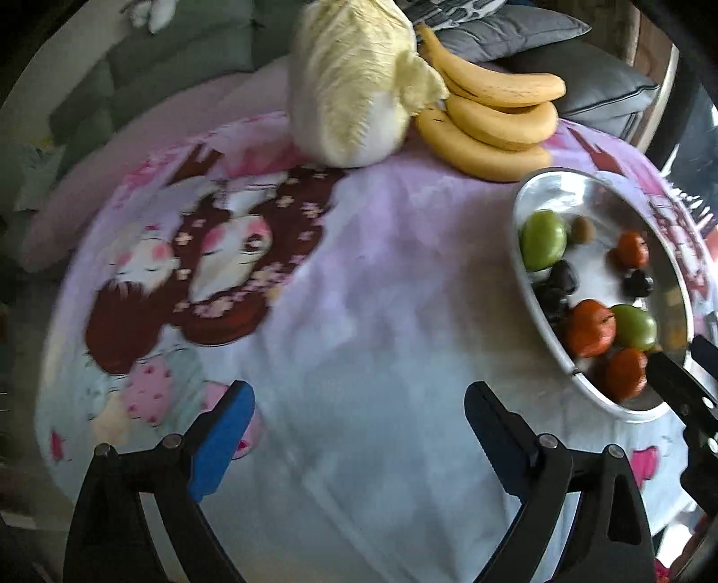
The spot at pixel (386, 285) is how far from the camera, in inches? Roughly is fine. The depth is 8 inches.
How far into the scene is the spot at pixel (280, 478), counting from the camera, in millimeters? Approximately 143 millimeters.
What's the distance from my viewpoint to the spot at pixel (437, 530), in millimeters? 120 millimeters.
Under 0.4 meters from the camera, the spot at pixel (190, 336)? Yes.
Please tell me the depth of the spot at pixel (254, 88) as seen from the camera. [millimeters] The spot at pixel (254, 88) sits about 435 millimeters away.
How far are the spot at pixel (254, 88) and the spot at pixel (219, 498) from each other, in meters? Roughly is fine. About 0.70 meters apart.
